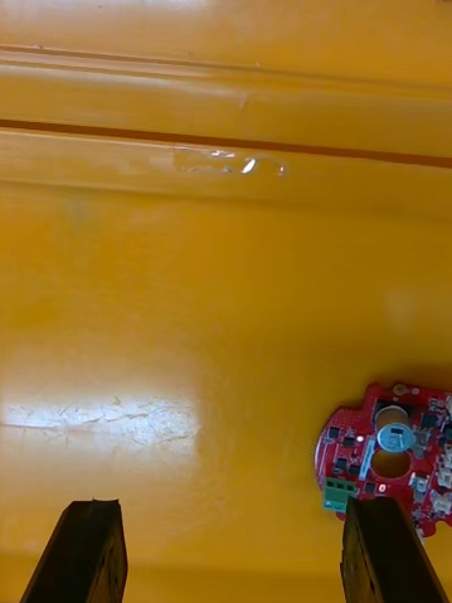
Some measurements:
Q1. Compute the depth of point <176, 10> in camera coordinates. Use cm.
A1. About 17.8 centimetres

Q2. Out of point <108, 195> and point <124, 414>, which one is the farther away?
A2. Point <124, 414>

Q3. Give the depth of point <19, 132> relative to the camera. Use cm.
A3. About 13.5 centimetres

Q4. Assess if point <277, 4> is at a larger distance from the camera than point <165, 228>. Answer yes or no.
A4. No

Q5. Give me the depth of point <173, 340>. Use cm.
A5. About 23.3 centimetres

